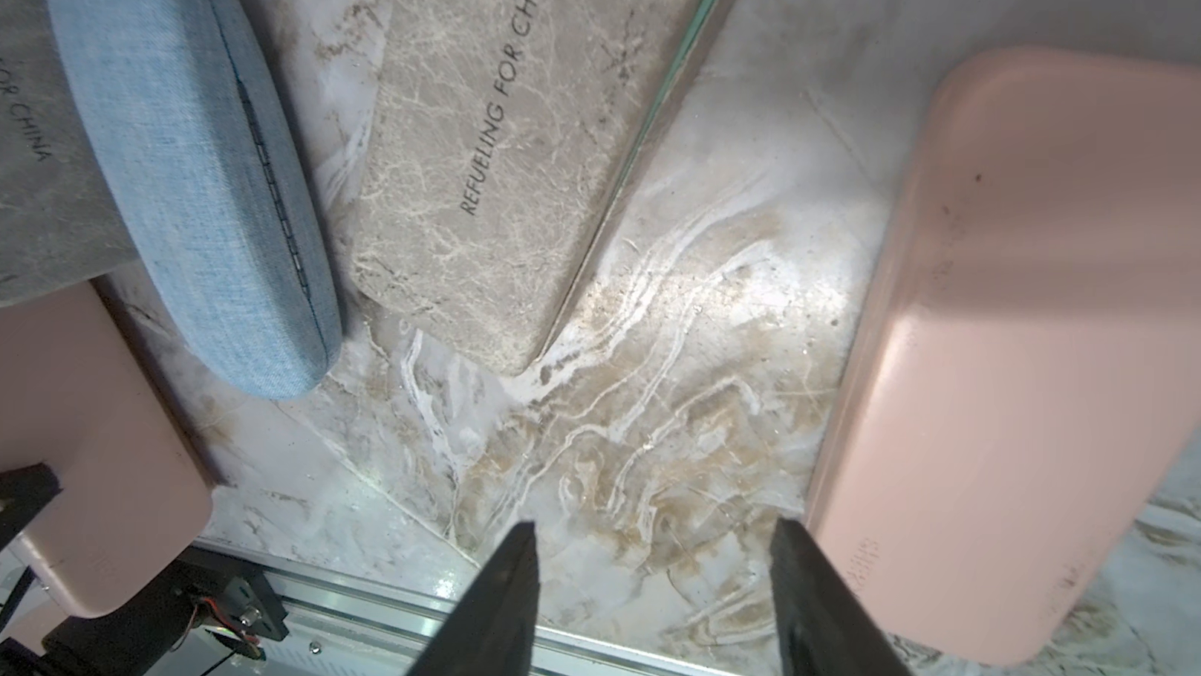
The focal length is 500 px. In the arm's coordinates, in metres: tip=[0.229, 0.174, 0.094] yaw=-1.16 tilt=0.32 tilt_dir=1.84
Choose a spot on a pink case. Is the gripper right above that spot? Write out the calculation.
Pink case: at (1126, 200)
Spot straight below the gripper: (738, 326)
Error right in the picture ≈ 0.076 m
Error up in the picture ≈ 0.057 m
Picture right, in the arm's axes = (cos(yaw), sin(yaw)) = (cos(-1.16), sin(-1.16)) = (0.399, -0.917)
Picture up, in the arm's axes = (-sin(yaw), cos(yaw)) = (0.917, 0.399)
Move = error right * picture right + error up * picture up = 0.076 * (0.399, -0.917) + 0.057 * (0.917, 0.399) = (0.083, -0.047) m
Goal = tip + move = (0.229, 0.174) + (0.083, -0.047) = (0.312, 0.127) m
Distance to move = sqrt(0.083^2 + (-0.047)^2) = 0.095 m
Lined up (within 0.02 m)? 0.095 >= 0.02, so no
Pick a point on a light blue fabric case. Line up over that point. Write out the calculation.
Light blue fabric case: at (171, 82)
Spot straight below the gripper: (738, 326)
Error right in the picture ≈ -0.163 m
Error up in the picture ≈ 0.070 m
Picture right, in the arm's axes = (cos(yaw), sin(yaw)) = (cos(-1.16), sin(-1.16)) = (0.399, -0.917)
Picture up, in the arm's axes = (-sin(yaw), cos(yaw)) = (0.917, 0.399)
Move = error right * picture right + error up * picture up = -0.163 * (0.399, -0.917) + 0.070 * (0.917, 0.399) = (-0.001, 0.177) m
Goal = tip + move = (0.229, 0.174) + (-0.001, 0.177) = (0.228, 0.351) m
Distance to move = sqrt((-0.001)^2 + 0.177^2) = 0.177 m
Already lined up (within 0.02 m)? 0.177 >= 0.02, so no
